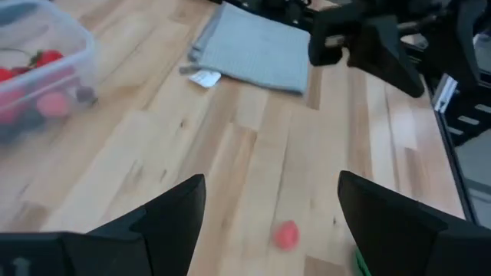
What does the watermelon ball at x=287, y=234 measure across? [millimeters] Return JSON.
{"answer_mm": 33}
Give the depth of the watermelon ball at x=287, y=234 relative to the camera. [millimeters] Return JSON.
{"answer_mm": 268}
